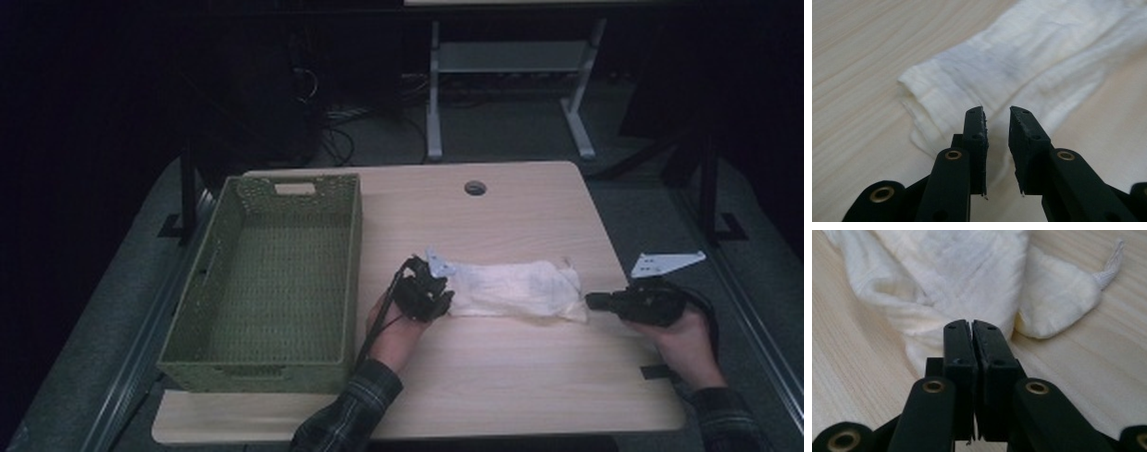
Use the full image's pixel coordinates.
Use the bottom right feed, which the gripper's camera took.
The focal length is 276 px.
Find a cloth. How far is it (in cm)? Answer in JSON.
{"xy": [940, 240], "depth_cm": 19.1}
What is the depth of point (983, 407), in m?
0.077
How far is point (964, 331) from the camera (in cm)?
10.2
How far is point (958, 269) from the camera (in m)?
0.180
